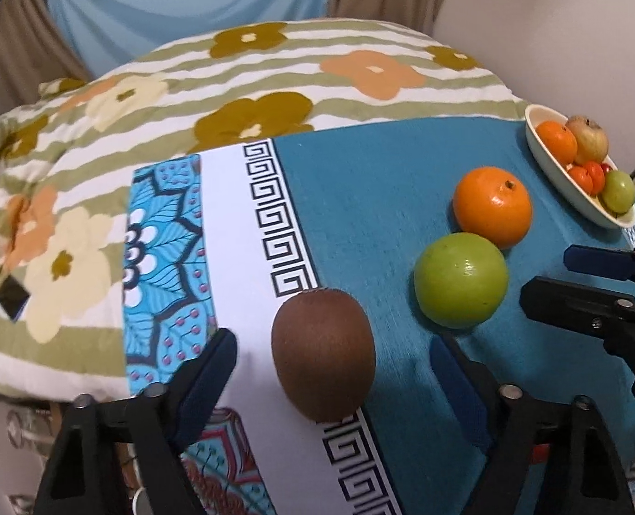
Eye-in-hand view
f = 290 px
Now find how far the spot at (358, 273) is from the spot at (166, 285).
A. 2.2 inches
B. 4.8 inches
B
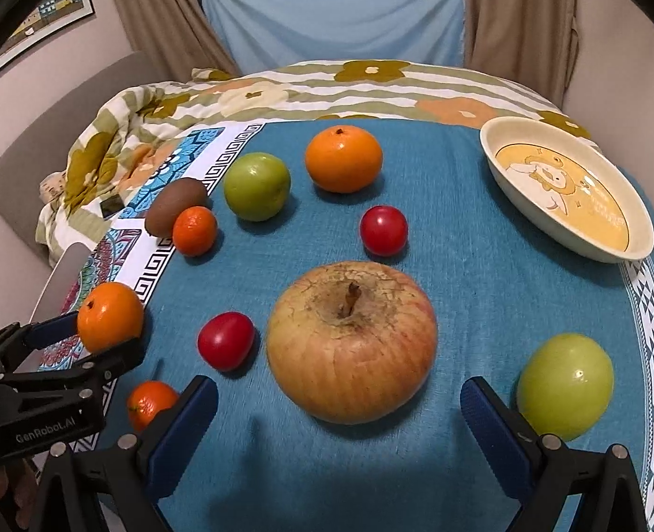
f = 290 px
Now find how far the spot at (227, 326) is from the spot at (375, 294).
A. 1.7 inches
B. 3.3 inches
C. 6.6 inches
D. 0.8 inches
B
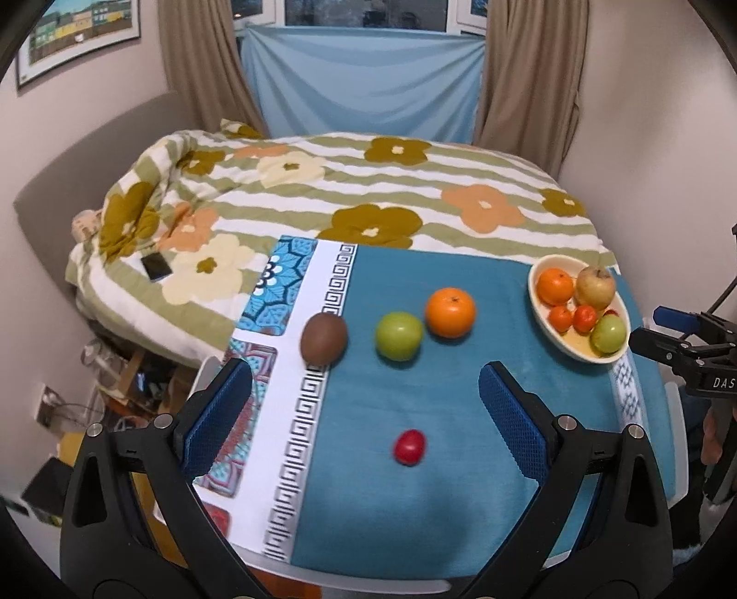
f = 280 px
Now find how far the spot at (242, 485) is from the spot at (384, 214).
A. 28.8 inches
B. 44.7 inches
A
